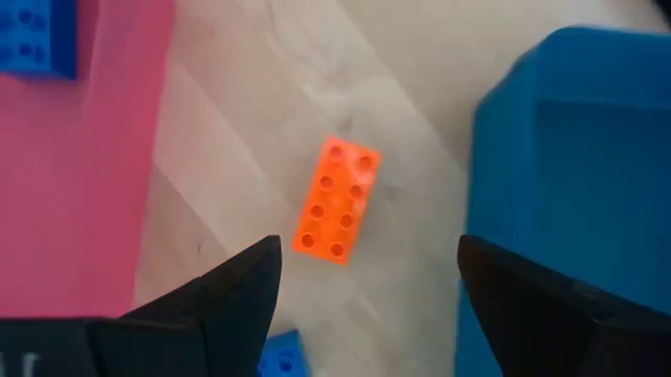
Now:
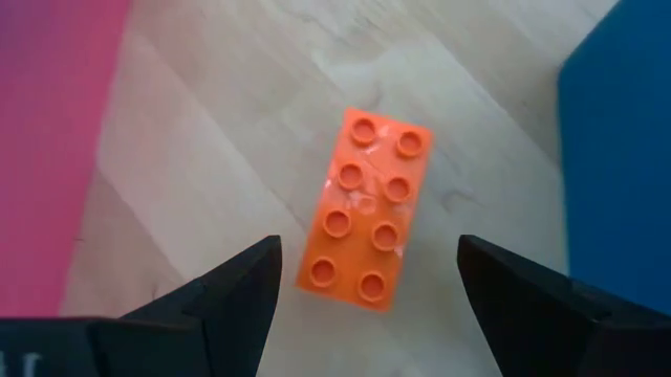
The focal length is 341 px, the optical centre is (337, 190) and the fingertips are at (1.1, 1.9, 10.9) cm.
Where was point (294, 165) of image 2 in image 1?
[291, 168]
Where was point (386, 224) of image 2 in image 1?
[347, 214]
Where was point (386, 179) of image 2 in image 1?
[348, 186]
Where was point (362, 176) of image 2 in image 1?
[333, 184]
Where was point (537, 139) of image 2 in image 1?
[455, 157]
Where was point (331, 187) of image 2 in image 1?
[314, 191]
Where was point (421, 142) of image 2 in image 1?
[372, 163]
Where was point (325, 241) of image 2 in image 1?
[309, 223]
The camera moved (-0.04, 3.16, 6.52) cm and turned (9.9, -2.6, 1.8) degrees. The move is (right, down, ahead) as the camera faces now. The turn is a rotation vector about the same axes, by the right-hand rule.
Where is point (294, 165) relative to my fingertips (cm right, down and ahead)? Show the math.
In image 1: (291, 168)
Lens distortion: small
Corrected for the turn = (291, 168) rotated by (-9.9, 2.6, -1.8) degrees = (307, 228)
Shift in y = 228 - 165 = 63 px
Pixels from centre = 228 - 190 = 38 px
Depth = (focal length * move down - pixels from centre * move ahead) / shift = (341 * 3.16 - 38 * 6.52) / 63 = (1077.56 - 247.76) / 63 = 829.8 / 63 = 13.2 cm
Right of the camera = (x - centre x) * depth / focal length = (294 - 337) * 13.2 / 341 = -1.7 cm
Down from the camera = (y - centre y) * depth / focal length = (165 - 190) * 13.2 / 341 = -1.0 cm
Offset = (right, down, depth) - fingertips = (-1.7, -1.0, 13.2) - (1.1, 1.9, 10.9) = (-2.8, -2.9, 2.3) cm
Between the fingers? no
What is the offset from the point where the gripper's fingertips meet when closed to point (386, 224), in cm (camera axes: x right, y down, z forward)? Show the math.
In image 1: (347, 214)
Lens distortion: small
Corrected for the turn = (347, 214) rotated by (-9.9, 2.6, -1.8) degrees = (365, 274)
Shift in y = 274 - 224 = 50 px
Pixels from centre = 274 - 190 = 84 px
Depth = (focal length * move down - pixels from centre * move ahead) / shift = (341 * 3.16 - 84 * 6.52) / 50 = (1077.56 - 547.68) / 50 = 529.88 / 50 = 10.6 cm
Right of the camera = (x - centre x) * depth / focal length = (386 - 337) * 10.6 / 341 = 1.5 cm
Down from the camera = (y - centre y) * depth / focal length = (224 - 190) * 10.6 / 341 = 1.1 cm
Offset = (right, down, depth) - fingertips = (1.5, 1.1, 10.6) - (1.1, 1.9, 10.9) = (0.4, -0.8, -0.3) cm
Between the fingers? yes
